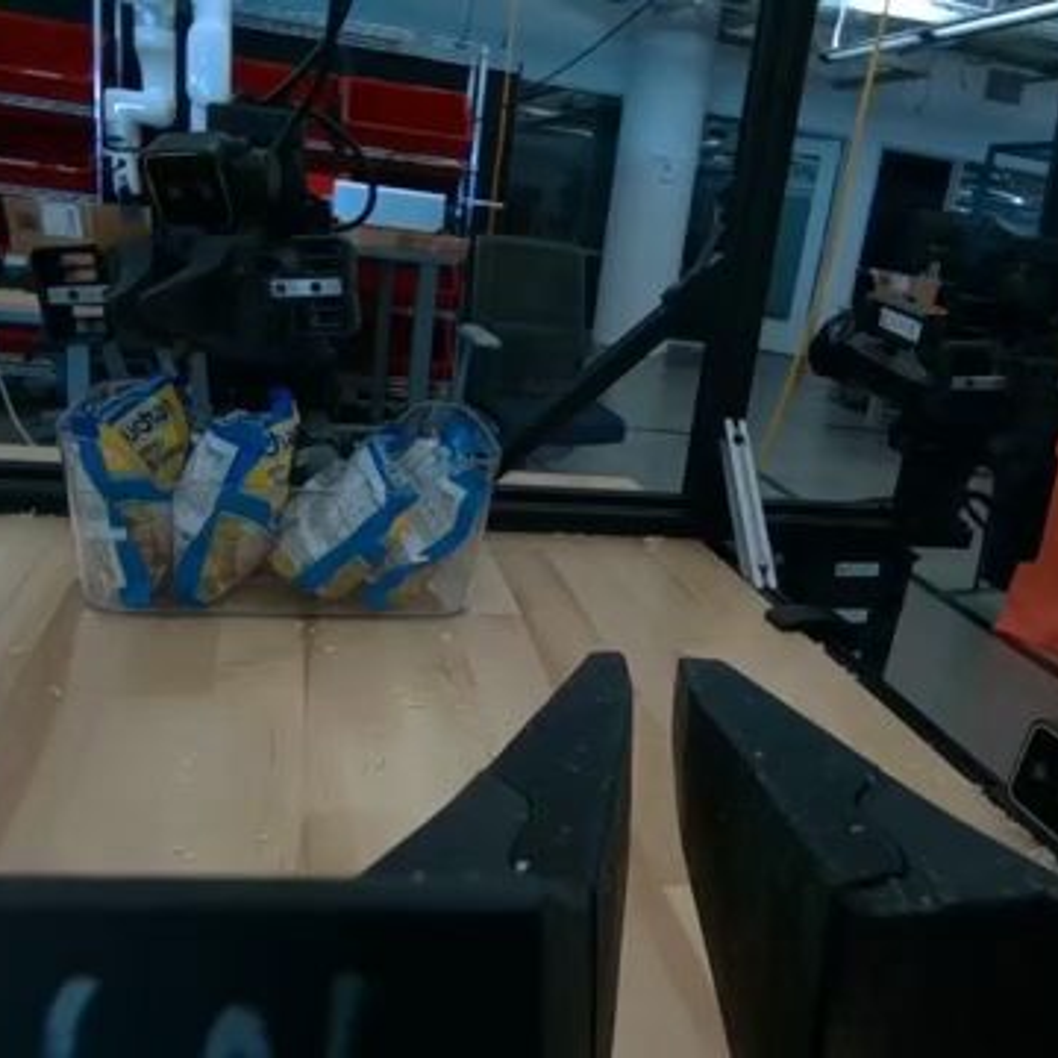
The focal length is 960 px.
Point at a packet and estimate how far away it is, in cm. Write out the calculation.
Pixel: (236, 480)
Endpoints: (211, 601), (248, 413)
Size in the image = √((248 − 211)² + (601 − 413)²) = 192 px
Real size ≈ 11.7 cm
Distance = focal length × real size / size in the image = 960 × 11.7 / 192 = 58.5 cm
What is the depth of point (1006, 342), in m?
0.741
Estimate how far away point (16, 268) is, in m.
2.864
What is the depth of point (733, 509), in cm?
79.3
